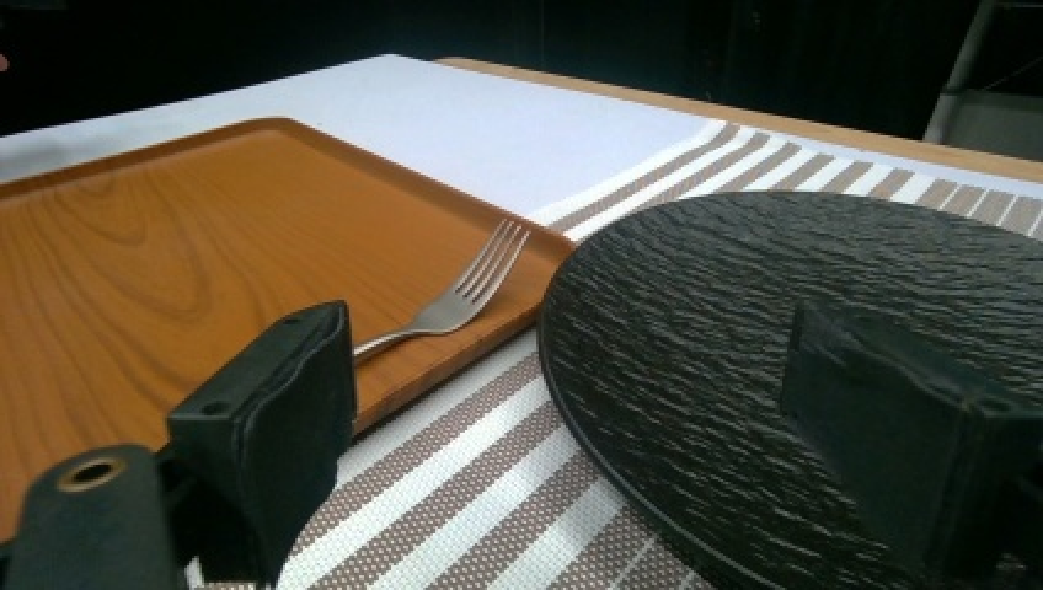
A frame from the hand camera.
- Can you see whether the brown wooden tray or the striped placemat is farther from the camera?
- The brown wooden tray
